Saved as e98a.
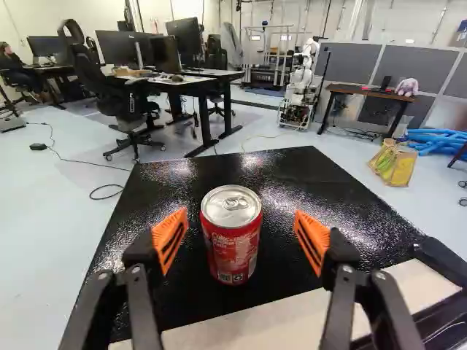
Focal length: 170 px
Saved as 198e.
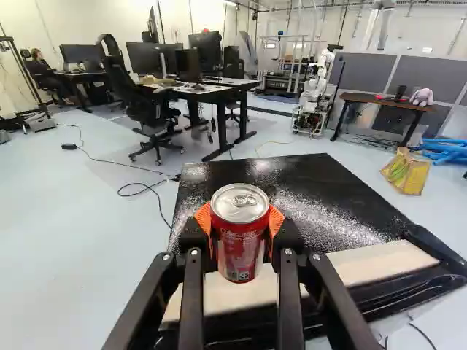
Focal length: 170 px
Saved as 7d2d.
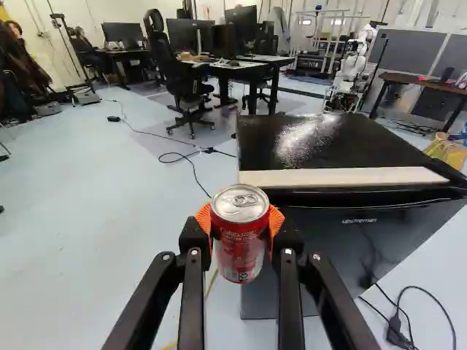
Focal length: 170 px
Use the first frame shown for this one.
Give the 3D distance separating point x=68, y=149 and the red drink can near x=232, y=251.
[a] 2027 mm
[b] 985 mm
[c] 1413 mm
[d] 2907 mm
d

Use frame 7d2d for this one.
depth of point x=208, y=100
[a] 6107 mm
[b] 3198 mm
b

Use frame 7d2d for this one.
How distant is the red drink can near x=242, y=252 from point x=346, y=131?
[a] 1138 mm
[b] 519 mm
b

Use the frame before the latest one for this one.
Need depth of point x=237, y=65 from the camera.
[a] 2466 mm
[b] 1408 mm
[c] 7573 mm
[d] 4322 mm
a

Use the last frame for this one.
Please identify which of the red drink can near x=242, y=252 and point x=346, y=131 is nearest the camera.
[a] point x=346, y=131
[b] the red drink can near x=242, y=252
b

